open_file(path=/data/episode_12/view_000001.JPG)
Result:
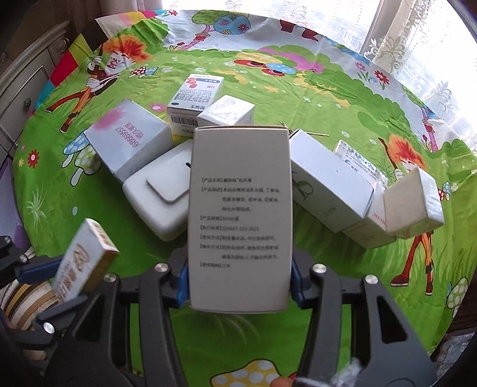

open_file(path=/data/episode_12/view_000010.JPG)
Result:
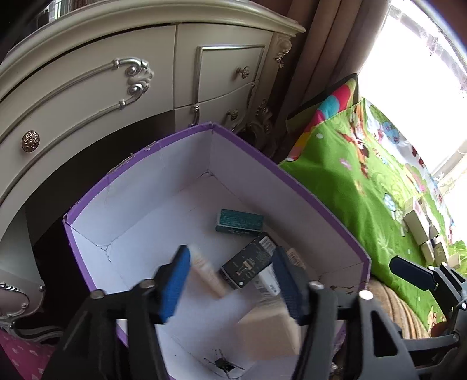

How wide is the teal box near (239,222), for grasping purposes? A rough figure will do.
around 3 cm
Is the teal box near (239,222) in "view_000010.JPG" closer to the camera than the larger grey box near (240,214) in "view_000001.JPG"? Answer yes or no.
no
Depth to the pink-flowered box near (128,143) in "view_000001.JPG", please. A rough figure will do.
around 13 cm
